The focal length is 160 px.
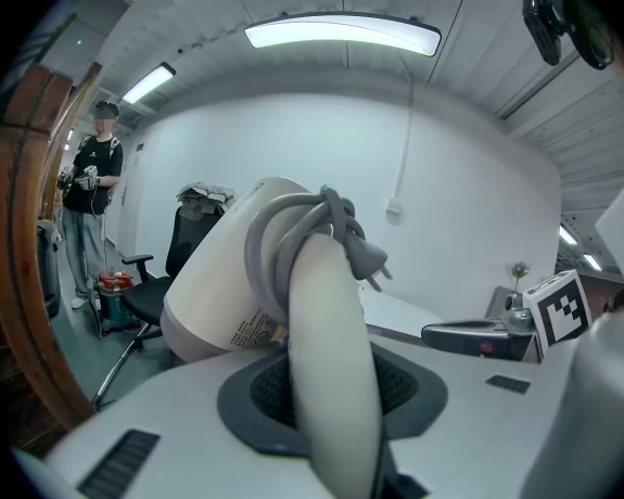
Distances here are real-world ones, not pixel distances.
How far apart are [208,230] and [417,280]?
145.9 cm

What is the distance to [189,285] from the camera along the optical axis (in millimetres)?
86

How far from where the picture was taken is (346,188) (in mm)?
1037

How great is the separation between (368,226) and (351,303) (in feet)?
3.310

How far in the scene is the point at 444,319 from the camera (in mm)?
866

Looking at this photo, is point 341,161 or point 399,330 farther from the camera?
point 341,161

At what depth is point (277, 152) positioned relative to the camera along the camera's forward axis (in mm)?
1146

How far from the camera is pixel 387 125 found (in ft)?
3.120

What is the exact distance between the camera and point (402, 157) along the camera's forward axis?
0.938m

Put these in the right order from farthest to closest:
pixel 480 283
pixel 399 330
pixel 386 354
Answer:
1. pixel 480 283
2. pixel 399 330
3. pixel 386 354

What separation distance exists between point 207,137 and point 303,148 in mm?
1061

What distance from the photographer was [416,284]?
3.051ft

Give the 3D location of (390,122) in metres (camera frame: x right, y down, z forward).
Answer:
(0.545, -0.942, 0.946)

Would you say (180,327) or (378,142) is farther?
(378,142)

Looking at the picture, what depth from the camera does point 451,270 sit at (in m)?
0.863

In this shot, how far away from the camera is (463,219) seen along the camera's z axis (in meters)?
0.837

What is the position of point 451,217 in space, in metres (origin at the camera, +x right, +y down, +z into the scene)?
(0.923, -0.225, 0.862)

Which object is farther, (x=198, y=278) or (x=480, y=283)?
(x=480, y=283)

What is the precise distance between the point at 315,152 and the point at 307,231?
1204 millimetres

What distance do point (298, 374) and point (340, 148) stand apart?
1.258m

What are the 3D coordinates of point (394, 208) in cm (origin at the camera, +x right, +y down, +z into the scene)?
(51.8, -26.4, 94.8)

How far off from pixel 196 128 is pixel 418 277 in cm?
248.6

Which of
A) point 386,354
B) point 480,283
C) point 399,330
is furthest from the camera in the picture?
point 480,283
